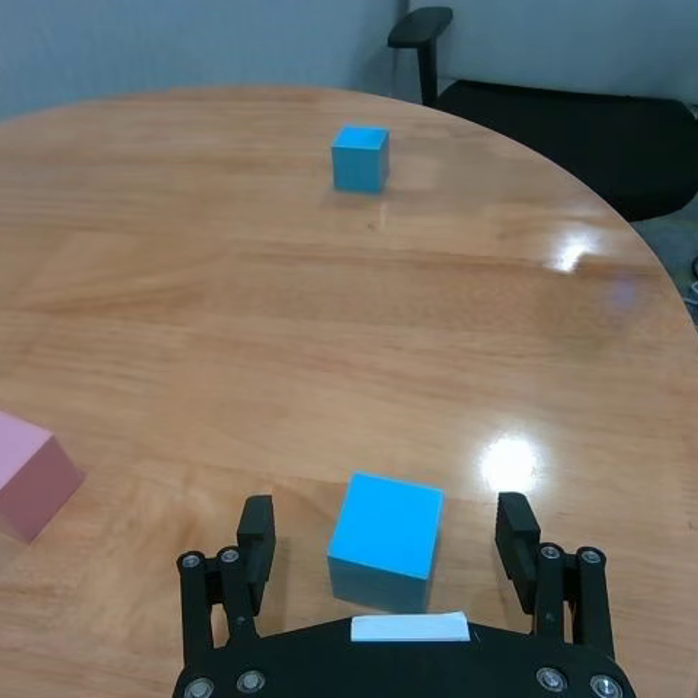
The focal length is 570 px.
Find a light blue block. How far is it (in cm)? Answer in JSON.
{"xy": [384, 538], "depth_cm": 16.7}
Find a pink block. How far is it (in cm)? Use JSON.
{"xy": [7, 473], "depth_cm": 19.0}
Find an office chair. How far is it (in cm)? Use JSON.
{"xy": [591, 109], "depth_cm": 117.9}
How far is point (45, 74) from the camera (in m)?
0.553
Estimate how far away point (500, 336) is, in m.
0.266
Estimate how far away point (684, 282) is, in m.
1.472
